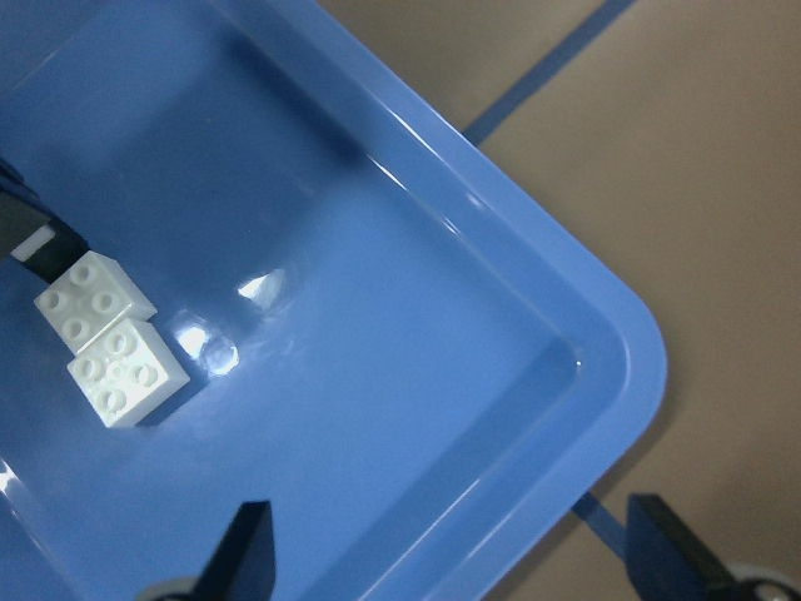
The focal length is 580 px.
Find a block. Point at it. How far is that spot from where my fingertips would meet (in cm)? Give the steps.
Where the fingertips would meet: pixel (445, 510), depth ≈ 16.0 cm
Block: pixel (127, 372), depth ≈ 23.0 cm
Forward = object depth - fingertip depth = 23.0 - 16.0 = 7.0 cm
Right of the fingertips ≈ -12.1 cm
Down from the fingertips ≈ -2.9 cm
Straight-line distance = sqrt(forward^2 + right^2 + down^2) = sqrt(7.0^2 + (-12.1)^2 + (-2.9)^2) = 14.3 cm
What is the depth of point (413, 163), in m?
0.245
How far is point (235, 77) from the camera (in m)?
0.271
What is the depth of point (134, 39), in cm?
27.9
